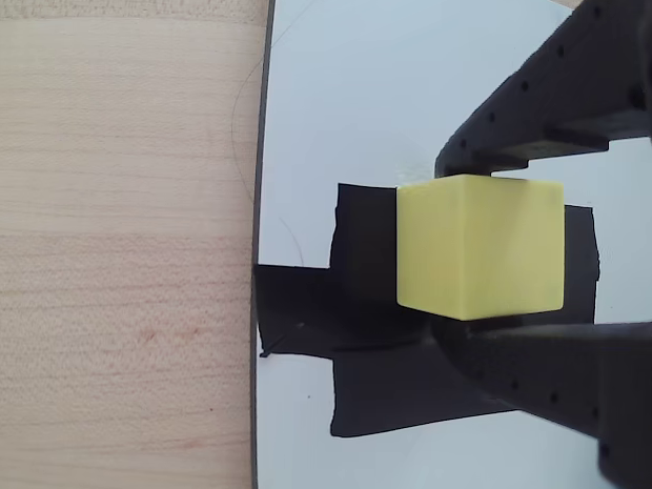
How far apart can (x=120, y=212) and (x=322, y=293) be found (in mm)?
56

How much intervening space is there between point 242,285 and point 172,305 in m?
0.019

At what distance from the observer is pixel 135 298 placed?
0.580 feet

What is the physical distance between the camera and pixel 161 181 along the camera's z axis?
0.597 ft

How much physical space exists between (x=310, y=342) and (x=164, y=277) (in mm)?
42

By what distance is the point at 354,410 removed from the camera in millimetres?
181

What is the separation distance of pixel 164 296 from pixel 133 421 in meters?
0.033

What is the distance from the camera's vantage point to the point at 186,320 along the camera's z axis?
180mm

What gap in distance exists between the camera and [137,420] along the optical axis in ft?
0.570

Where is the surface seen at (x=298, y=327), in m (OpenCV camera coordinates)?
(-0.007, 0.021, 0.179)

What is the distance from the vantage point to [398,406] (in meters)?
0.185

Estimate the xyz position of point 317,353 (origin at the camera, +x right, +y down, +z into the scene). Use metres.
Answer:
(-0.002, 0.028, 0.180)

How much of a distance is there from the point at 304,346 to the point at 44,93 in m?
0.094

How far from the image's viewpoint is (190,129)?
0.186m

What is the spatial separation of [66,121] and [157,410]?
3.08 inches

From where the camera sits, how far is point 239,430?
0.590ft

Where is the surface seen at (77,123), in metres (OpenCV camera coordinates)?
(-0.065, -0.031, 0.178)

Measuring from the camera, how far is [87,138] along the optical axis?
17.8 centimetres
